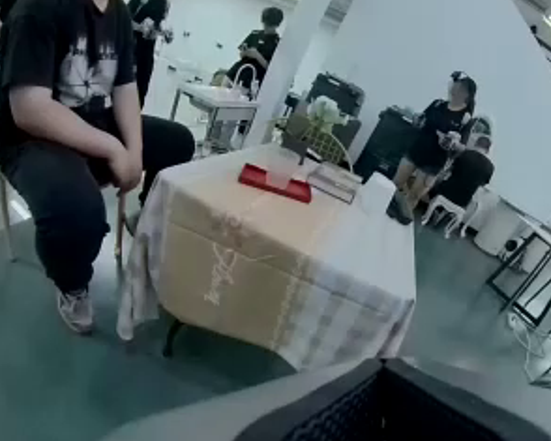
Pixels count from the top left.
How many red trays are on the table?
One
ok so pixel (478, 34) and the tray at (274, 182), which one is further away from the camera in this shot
Pixel (478, 34).
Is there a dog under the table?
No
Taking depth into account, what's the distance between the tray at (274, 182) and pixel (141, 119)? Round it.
0.6 metres.
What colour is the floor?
Dark green
